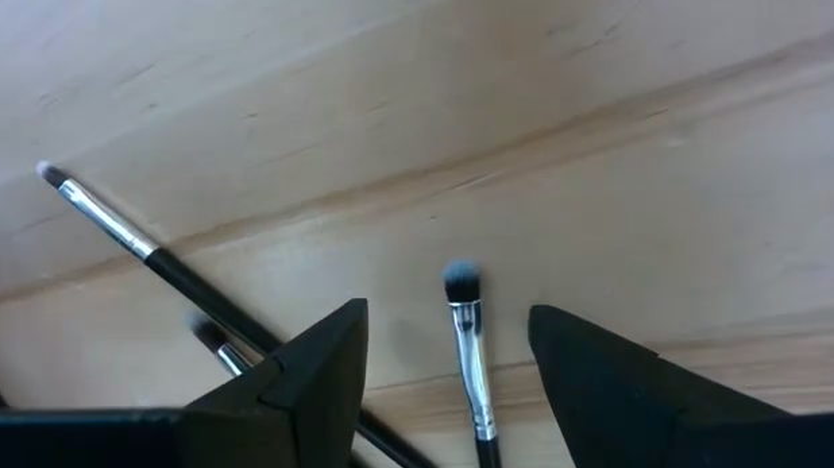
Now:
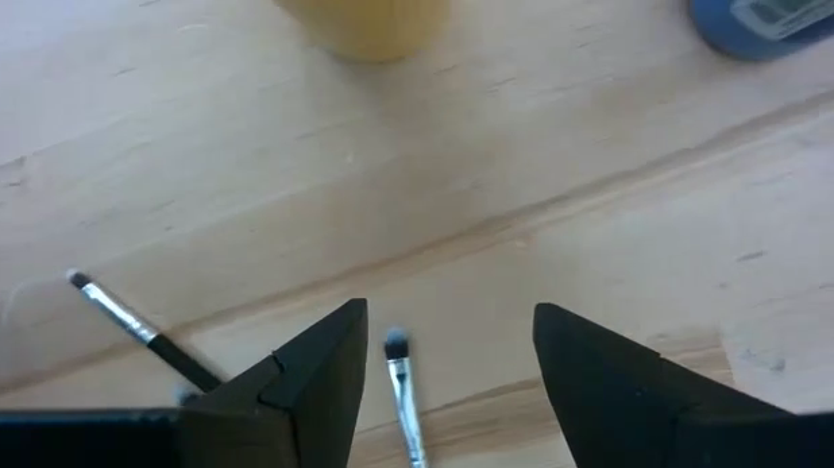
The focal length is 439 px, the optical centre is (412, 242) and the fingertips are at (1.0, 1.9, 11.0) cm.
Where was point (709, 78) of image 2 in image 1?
out of view
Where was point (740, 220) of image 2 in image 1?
out of view
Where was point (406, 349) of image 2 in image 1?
[477, 289]
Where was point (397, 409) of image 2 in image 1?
[460, 361]
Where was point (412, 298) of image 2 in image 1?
[486, 222]
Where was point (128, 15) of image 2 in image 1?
out of view
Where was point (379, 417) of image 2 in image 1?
[439, 367]
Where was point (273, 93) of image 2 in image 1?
out of view
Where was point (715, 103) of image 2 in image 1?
out of view
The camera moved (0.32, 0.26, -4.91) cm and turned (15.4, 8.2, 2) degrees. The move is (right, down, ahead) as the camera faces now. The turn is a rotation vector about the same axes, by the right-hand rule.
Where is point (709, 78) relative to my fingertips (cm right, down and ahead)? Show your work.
Same point in image 1: out of view, so can't triangulate
Depth ≈ 14.1 cm
Right of the camera ≈ 9.7 cm
Down from the camera ≈ -5.3 cm
From the fingertips = (right, down, depth) − fingertips = (9.7, -5.3, 14.1) − (1.0, 1.9, 11.0) = (8.7, -7.2, 3.1) cm
Between the fingers? no
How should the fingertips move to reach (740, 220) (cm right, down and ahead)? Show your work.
Same point in image 1: out of view, so can't triangulate
Depth ≈ 14.4 cm
Right of the camera = (x − centre x) × depth / focal length = (740 − 412) × 14.4 / 439 = 10.8 cm
Down from the camera = (y − centre y) × depth / focal length = (220 − 242) × 14.4 / 439 = -0.7 cm
From the fingertips = (right, down, depth) − fingertips = (10.8, -0.7, 14.4) − (1.0, 1.9, 11.0) = (9.8, -2.6, 3.4) cm
Between the fingers? no
